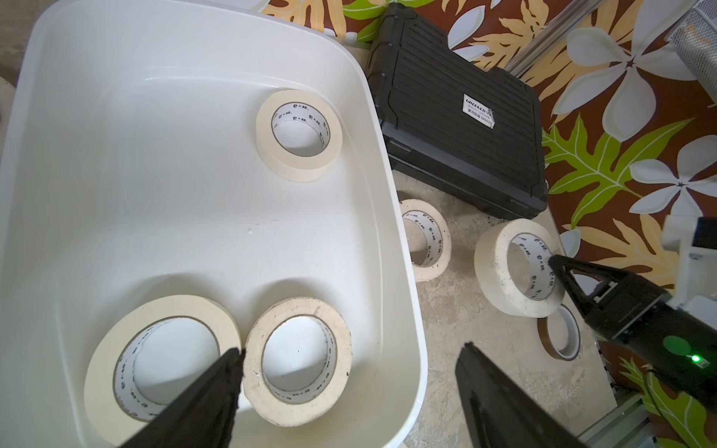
**Quick check: the art tape roll at 300,137 wider than 20 centimetres?
A. Yes
B. No**
B

**the depth at the art tape roll at 300,137?
A. 38 centimetres
B. 77 centimetres**
A

